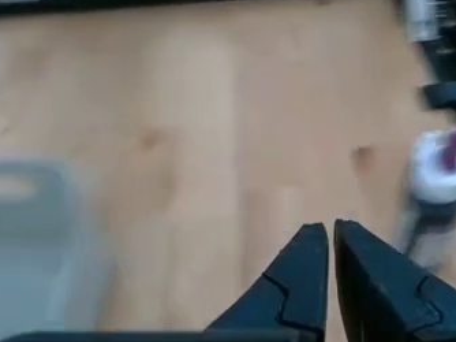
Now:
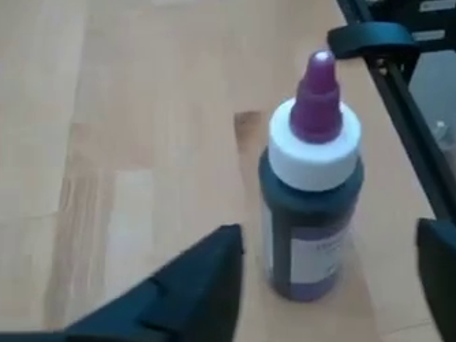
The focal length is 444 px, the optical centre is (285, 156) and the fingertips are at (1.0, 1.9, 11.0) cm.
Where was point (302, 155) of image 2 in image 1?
[437, 182]
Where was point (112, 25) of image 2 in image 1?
[251, 77]
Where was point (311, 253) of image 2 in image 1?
[435, 244]
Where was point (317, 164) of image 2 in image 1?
[445, 188]
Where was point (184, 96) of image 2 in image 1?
[312, 134]
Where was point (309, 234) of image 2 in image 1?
[436, 231]
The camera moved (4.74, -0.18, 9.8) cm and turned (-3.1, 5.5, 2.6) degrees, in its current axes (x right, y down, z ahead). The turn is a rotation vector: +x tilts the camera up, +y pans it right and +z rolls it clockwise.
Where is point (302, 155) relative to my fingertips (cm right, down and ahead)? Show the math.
In image 1: (437, 182)
Lens distortion: small
Corrected for the turn = (437, 182) rotated by (3.1, -5.5, -2.6) degrees = (391, 152)
Shift in x = 391 - 302 = 89 px
Pixels from centre = 391 - 285 = 106 px
Depth = (focal length * move right - pixels from centre * move ahead) / shift = (444 * 4.74 - 106 * 9.8) / 89 = (2104.56 - 1038.8) / 89 = 1065.76 / 89 = 12.0 cm
Right of the camera = (x - centre x) * depth / focal length = (302 - 285) * 12.0 / 444 = 0.5 cm
Down from the camera = (y - centre y) * depth / focal length = (155 - 156) * 12.0 / 444 = 0.0 cm
Offset = (right, down, depth) - fingertips = (0.5, 0.0, 12.0) - (1.0, 1.9, 11.0) = (-0.5, -1.9, 1.0) cm
Would closing now pinch that exact spot? no
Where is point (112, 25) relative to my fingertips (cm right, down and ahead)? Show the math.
In image 1: (251, 77)
Lens distortion: small
Corrected for the turn = (251, 77) rotated by (3.1, -5.5, -2.6) degrees = (203, 53)
Shift in x = 203 - 112 = 91 px
Pixels from centre = 203 - 285 = -82 px
Depth = (focal length * move right - pixels from centre * move ahead) / shift = (444 * 4.74 - (-82) * 9.8) / 91 = (2104.56 - (-803.6)) / 91 = 2908.16 / 91 = 32.0 cm
Right of the camera = (x - centre x) * depth / focal length = (112 - 285) * 32.0 / 444 = -12.5 cm
Down from the camera = (y - centre y) * depth / focal length = (25 - 156) * 32.0 / 444 = -9.4 cm
Offset = (right, down, depth) - fingertips = (-12.5, -9.4, 32.0) - (1.0, 1.9, 11.0) = (-13.5, -11.3, 21.0) cm
Would closing now pinch that exact spot? no
